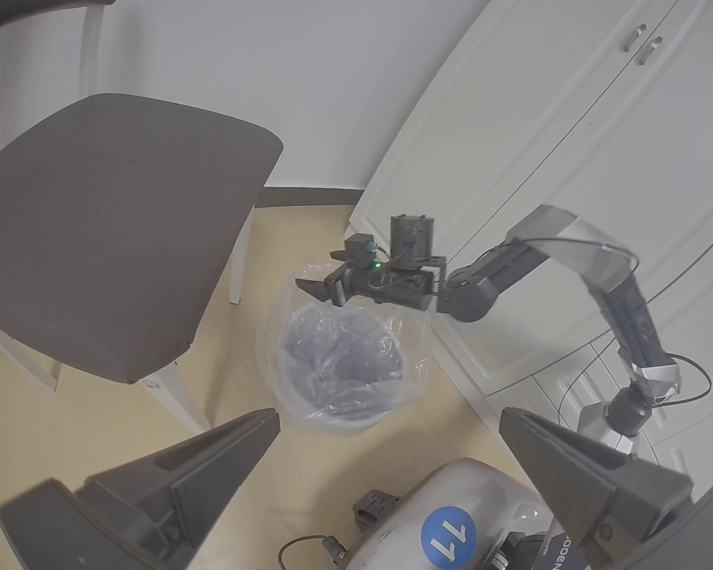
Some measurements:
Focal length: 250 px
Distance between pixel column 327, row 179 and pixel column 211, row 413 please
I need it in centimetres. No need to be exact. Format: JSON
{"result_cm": 91}
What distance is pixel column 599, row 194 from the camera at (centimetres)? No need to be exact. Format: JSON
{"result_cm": 35}
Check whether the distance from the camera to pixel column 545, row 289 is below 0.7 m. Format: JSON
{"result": true}
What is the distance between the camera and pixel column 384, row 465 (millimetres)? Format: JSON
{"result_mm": 510}
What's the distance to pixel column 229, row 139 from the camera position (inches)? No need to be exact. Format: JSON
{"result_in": 11}
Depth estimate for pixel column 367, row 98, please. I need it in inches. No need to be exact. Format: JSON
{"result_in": 29}
